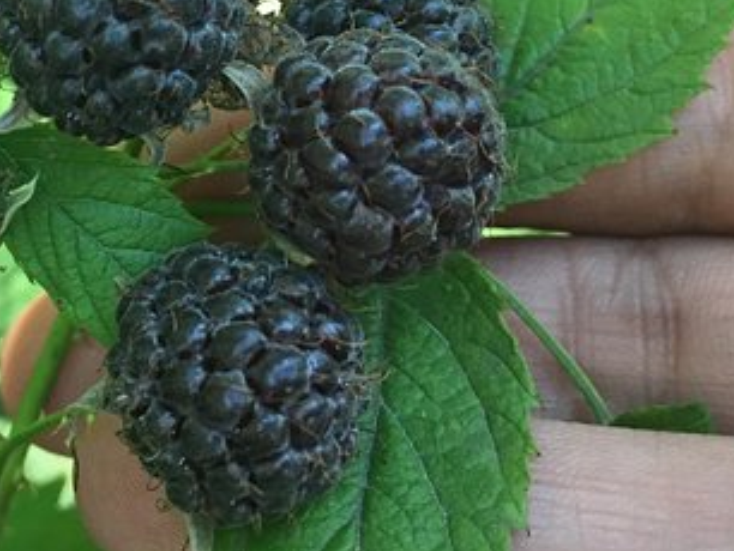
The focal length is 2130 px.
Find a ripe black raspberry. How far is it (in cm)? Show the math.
Location: (236, 382)
Endpoints: (188, 247), (281, 516)
Apparent size = sqrt((281 - 188)**2 + (516 - 247)**2) = 285 px
Physical size ~ 1.6 cm
Depth = focal length * physical size / apparent size = 2130 * 1.6 / 285 = 12.0 cm
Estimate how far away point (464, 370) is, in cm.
12.6
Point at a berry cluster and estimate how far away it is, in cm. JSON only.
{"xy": [315, 132], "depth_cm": 11.7}
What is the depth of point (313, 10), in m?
0.127
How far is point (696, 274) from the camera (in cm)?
15.6
